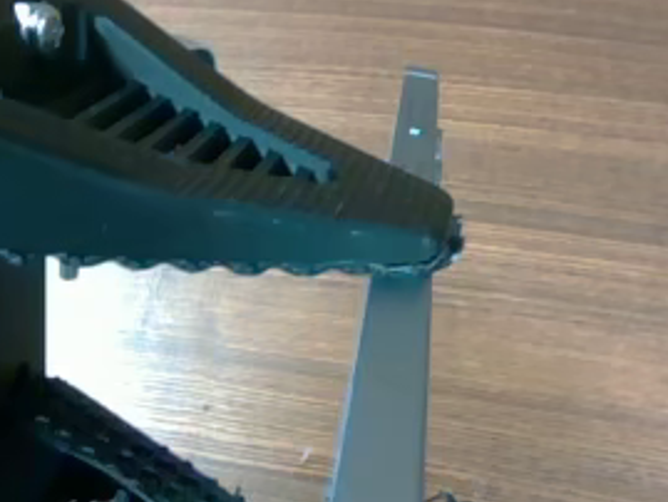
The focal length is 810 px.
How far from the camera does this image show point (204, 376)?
17.53 inches

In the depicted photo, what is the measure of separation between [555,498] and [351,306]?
144 millimetres

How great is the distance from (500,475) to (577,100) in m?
0.23

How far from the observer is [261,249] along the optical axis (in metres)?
0.10

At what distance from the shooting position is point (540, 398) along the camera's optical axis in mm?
431

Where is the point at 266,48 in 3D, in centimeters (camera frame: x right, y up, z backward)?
(-4.4, 13.3, -52.5)

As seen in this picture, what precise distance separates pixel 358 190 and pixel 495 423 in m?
0.35

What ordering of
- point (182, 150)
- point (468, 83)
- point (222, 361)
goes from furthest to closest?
1. point (468, 83)
2. point (222, 361)
3. point (182, 150)

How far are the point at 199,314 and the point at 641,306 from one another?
0.799 feet

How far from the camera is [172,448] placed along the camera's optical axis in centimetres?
43.1

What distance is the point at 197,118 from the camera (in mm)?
118

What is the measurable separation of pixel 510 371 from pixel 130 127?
0.36 metres

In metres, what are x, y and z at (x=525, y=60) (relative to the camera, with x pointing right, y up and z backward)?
(0.119, 0.119, -0.509)

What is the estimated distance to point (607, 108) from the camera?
1.619ft

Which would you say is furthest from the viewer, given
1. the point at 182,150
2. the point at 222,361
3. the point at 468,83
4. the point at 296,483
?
the point at 468,83

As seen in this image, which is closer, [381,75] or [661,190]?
[661,190]

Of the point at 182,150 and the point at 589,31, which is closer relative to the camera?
the point at 182,150

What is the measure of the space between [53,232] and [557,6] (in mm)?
490

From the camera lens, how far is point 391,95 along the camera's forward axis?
506 millimetres

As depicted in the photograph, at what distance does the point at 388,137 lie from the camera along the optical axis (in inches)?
19.48

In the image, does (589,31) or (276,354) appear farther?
(589,31)

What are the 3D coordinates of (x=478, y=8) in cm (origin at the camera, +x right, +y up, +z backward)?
(9.2, 15.7, -52.6)

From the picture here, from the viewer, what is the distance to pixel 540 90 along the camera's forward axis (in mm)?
501
